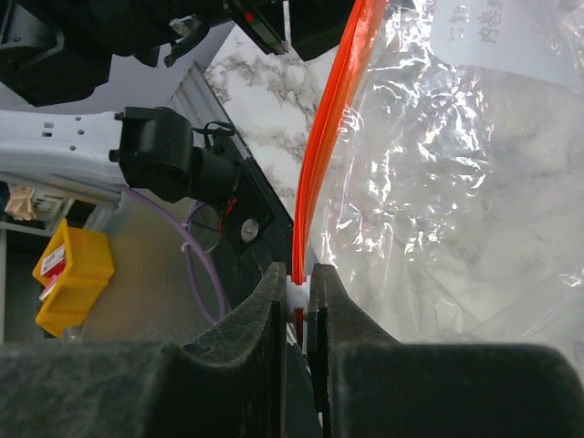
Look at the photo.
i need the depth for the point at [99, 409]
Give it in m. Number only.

0.032

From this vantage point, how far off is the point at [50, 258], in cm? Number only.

73.8

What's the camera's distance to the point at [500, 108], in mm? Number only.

298

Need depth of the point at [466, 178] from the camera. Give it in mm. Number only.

305

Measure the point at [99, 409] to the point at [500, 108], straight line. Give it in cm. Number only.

33.7

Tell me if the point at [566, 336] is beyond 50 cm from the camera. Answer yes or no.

no

